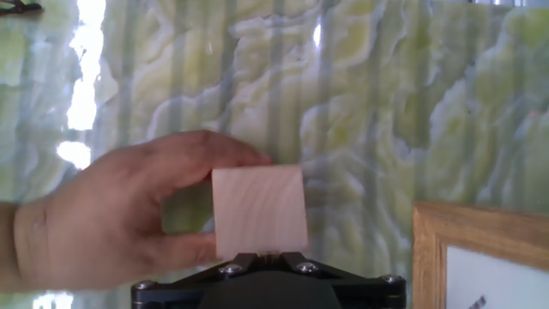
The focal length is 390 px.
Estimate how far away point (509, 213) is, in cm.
22.1
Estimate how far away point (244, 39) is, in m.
0.32
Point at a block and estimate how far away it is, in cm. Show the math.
Location: (258, 192)
Opposite edges: (215, 215), (304, 208)
Size in pixels = √((304 - 215)² + (215 - 208)²) = 89 px
Physical size ≈ 4.4 cm
Depth = focal length · physical size / size in pixels = 390 · 4.4 / 89 = 19.3 cm
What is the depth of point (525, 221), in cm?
20.5
